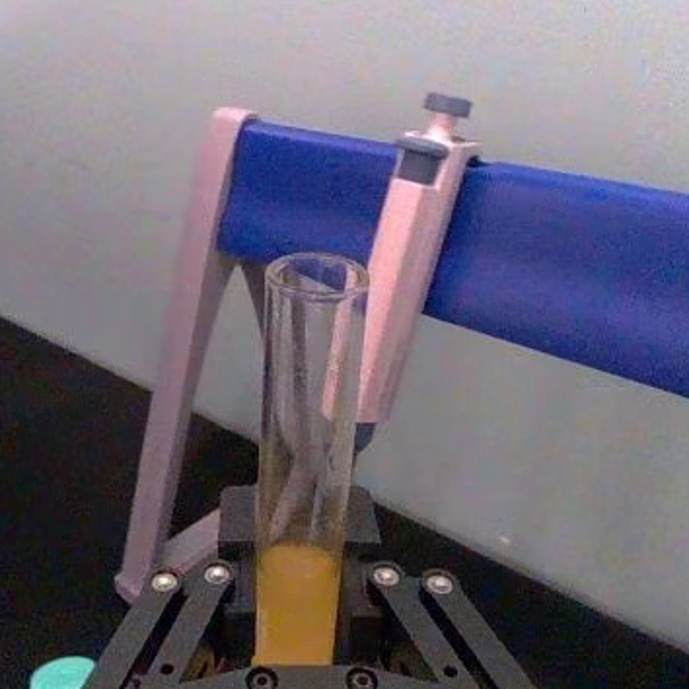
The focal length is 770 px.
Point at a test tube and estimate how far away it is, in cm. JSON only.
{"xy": [306, 520], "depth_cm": 13.1}
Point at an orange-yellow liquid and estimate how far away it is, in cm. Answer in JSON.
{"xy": [296, 577], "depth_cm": 13.5}
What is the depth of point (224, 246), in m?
0.397
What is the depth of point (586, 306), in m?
0.281
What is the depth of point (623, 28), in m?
0.363
